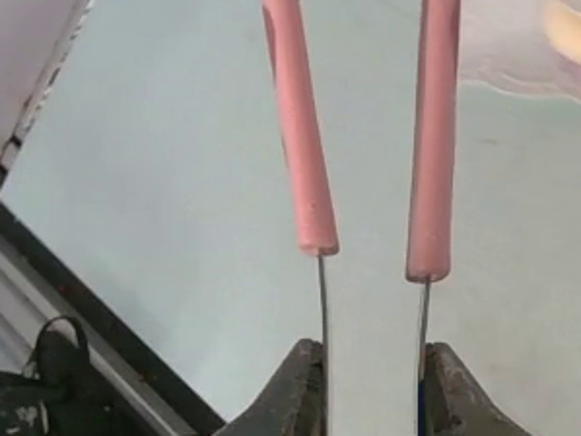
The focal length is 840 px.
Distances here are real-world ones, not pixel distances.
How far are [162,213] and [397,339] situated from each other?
0.222 meters

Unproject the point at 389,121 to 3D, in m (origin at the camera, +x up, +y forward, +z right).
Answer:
(0.062, 0.546, 0.066)

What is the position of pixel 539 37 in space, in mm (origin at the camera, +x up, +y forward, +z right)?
(105, 480, 146)

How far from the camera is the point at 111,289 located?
2.198 feet

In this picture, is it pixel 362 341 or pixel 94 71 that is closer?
pixel 362 341

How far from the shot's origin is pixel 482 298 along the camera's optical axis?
0.493 m

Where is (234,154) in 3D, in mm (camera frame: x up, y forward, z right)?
(45, 617, -39)

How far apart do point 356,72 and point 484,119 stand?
0.331ft

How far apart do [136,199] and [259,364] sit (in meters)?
0.173

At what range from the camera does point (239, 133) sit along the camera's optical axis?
2.021 ft

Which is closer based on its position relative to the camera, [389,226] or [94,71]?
[389,226]

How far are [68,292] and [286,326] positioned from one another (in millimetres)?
218

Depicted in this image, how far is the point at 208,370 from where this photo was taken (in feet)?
1.983

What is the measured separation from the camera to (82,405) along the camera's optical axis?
61.0 cm

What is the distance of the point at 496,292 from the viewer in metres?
0.488

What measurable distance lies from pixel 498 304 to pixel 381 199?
0.344ft

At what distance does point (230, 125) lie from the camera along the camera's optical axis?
0.622m

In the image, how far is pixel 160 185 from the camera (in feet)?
2.143

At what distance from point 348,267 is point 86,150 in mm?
270

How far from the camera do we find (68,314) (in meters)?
0.694
